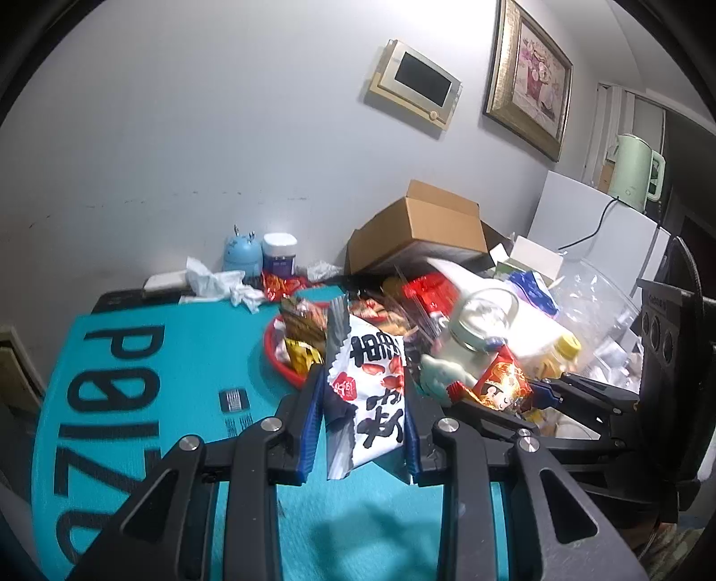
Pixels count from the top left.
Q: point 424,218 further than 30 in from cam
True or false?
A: false
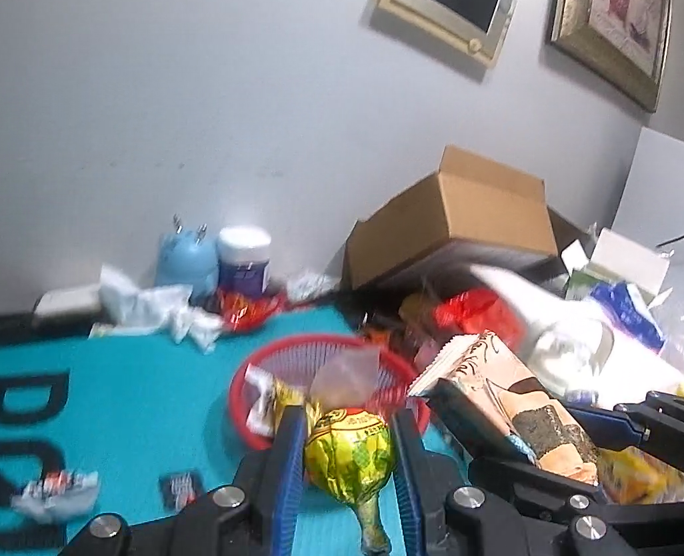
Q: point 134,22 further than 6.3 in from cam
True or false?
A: true
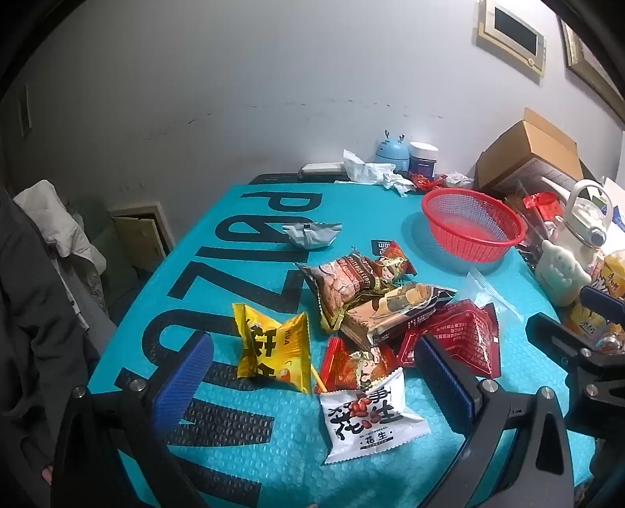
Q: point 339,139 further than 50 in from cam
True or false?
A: false
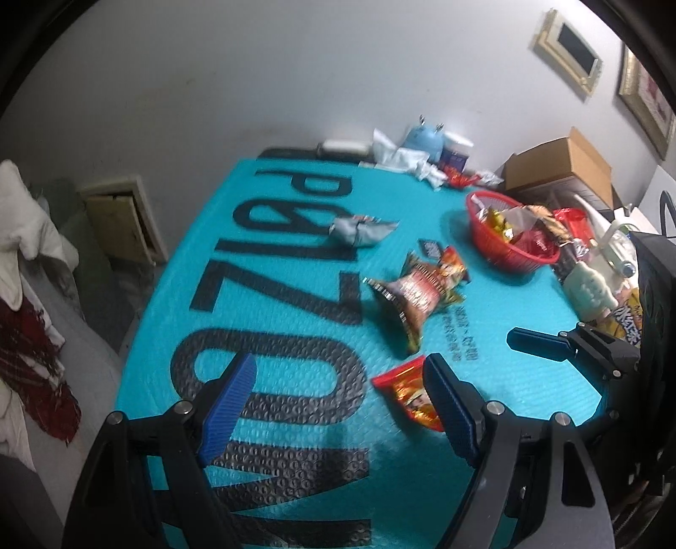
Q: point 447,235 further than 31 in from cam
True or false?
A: false
